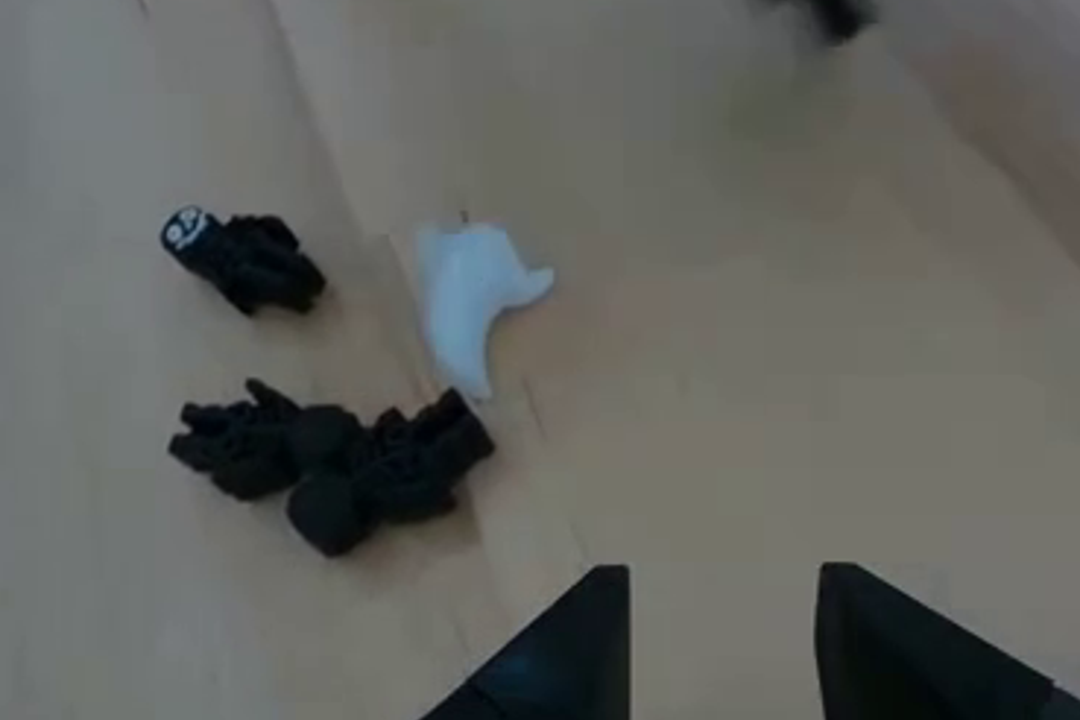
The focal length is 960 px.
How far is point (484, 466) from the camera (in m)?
0.170
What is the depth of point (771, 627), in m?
0.144
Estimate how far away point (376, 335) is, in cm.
19.1
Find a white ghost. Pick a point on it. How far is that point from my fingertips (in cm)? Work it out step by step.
Where the fingertips would meet: pixel (727, 599), depth ~ 10.9 cm
White ghost: pixel (478, 276), depth ~ 17.8 cm
Forward = object depth - fingertip depth = 17.8 - 10.9 = 6.9 cm
Right of the fingertips ~ -4.0 cm
Down from the fingertips ~ -4.8 cm
Straight-line distance = sqrt(forward**2 + right**2 + down**2) = sqrt(6.9**2 + (-4.0)**2 + (-4.8)**2) = 9.3 cm
